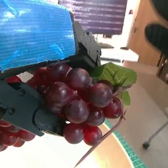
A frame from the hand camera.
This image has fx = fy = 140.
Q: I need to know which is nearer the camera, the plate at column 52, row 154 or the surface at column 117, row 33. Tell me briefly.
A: the plate at column 52, row 154
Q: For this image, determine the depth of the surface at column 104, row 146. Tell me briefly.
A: 27.7 cm.
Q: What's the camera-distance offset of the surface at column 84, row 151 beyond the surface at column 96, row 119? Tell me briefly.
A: Roughly 18.5 cm.
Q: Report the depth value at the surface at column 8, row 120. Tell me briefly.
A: It's about 8.0 cm away.
